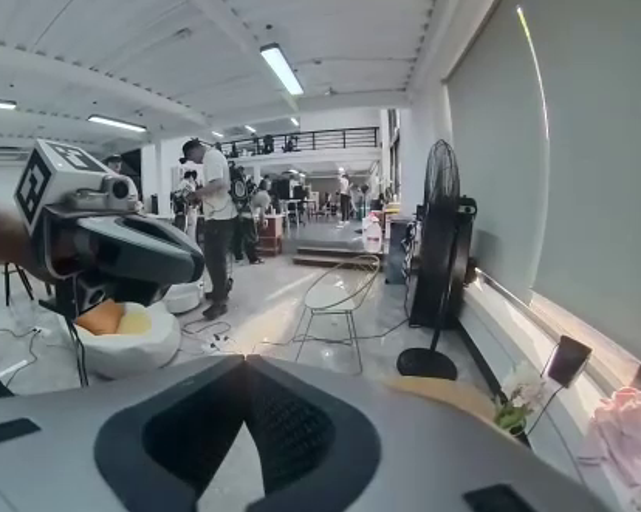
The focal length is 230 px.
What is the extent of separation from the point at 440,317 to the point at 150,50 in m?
3.824

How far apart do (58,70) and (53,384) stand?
131.94 inches

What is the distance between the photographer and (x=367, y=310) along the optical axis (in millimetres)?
2560

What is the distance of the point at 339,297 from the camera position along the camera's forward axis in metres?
1.596

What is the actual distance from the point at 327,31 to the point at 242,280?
3337mm

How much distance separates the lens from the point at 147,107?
2.996 meters

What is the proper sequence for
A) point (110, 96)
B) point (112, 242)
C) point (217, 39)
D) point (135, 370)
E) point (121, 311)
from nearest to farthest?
point (112, 242), point (135, 370), point (121, 311), point (217, 39), point (110, 96)

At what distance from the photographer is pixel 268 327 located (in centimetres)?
205.0

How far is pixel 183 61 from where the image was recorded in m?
2.054

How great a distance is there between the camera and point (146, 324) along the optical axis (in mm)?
1391

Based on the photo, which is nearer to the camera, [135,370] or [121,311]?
[135,370]

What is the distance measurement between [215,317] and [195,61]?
3.184m

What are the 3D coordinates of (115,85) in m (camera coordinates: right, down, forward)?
(-2.668, -2.423, 1.919)

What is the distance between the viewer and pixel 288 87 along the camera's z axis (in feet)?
8.768

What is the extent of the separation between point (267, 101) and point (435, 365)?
4.551 meters

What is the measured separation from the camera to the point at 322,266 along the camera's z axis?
403.2cm

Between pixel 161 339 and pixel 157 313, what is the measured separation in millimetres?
405

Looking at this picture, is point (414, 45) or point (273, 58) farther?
point (414, 45)

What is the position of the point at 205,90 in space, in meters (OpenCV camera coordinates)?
(-1.722, -2.746, 2.963)

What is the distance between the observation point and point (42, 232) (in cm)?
10.2

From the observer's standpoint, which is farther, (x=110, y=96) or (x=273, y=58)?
(x=110, y=96)

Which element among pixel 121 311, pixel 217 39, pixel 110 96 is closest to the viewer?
pixel 121 311

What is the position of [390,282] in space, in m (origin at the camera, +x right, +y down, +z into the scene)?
(1.002, 0.371, 3.429)
